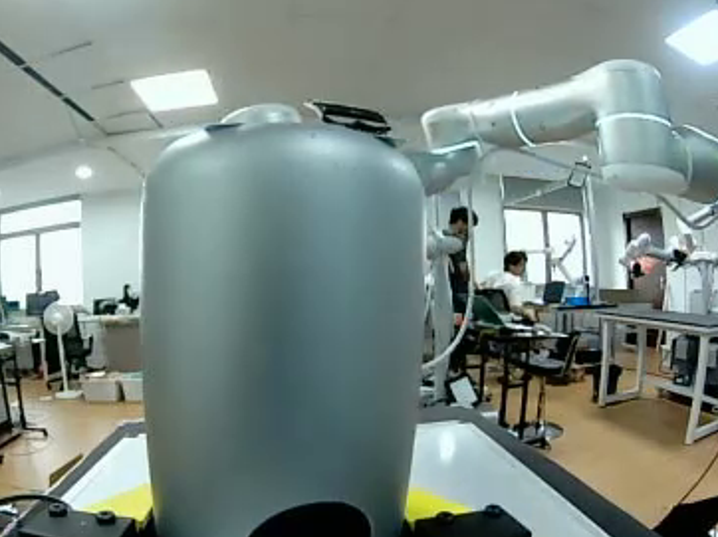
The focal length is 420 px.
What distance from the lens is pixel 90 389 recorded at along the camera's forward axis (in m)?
3.174

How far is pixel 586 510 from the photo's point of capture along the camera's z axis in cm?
35.5

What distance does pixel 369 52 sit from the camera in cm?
279.0

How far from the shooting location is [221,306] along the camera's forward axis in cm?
6.8

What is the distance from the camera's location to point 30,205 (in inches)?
182.12

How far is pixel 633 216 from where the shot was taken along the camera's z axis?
5396 millimetres

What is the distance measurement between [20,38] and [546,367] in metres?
3.817

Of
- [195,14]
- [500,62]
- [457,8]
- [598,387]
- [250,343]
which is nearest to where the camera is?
[250,343]

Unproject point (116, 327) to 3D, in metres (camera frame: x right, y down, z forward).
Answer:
(-2.374, 0.537, 3.600)

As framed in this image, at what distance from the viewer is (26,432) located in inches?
87.73

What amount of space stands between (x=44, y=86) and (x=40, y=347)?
3478mm

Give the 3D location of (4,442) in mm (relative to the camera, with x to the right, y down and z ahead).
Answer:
(-2429, 1149, 1944)

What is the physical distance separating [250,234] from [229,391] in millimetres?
27

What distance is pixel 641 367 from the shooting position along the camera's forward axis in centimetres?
302.3

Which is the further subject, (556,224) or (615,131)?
(556,224)

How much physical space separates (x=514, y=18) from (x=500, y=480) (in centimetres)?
277.2

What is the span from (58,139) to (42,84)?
1190 millimetres

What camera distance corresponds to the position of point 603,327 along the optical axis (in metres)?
3.004

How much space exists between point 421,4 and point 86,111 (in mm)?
2755

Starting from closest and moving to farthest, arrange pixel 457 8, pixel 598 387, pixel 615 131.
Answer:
1. pixel 615 131
2. pixel 457 8
3. pixel 598 387

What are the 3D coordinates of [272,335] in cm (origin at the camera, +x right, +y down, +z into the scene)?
(-1.4, 1.1, 6.8)

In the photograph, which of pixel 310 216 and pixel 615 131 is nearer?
pixel 310 216

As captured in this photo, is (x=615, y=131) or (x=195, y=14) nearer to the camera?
(x=615, y=131)
